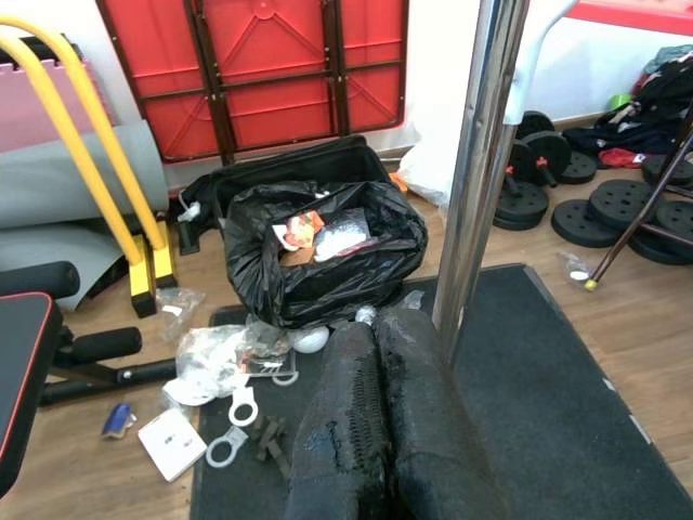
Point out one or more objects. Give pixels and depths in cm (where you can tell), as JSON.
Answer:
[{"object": "metal pole", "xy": [476, 163]}, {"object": "open black rubbish bag", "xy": [325, 248], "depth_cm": 119.6}]

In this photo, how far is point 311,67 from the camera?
1375 millimetres

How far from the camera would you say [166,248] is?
136.2 cm

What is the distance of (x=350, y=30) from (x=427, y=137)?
0.427m

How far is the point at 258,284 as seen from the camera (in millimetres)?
1012

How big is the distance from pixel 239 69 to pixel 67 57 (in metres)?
0.479

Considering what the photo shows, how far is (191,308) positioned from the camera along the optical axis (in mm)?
1220

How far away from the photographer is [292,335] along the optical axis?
3.577ft

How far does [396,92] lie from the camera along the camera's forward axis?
150.8 centimetres

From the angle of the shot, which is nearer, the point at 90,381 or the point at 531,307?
the point at 90,381

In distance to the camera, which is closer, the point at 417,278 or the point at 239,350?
the point at 239,350

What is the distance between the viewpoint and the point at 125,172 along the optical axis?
1.172 metres

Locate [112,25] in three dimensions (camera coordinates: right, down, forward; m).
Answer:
(-0.668, -0.627, 1.163)

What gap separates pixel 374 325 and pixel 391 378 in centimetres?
2.4

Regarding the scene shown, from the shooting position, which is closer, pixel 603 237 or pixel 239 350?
pixel 239 350

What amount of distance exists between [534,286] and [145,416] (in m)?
1.076

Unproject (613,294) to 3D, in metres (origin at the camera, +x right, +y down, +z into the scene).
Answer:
(0.723, 0.103, 1.241)

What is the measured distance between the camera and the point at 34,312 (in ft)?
2.003
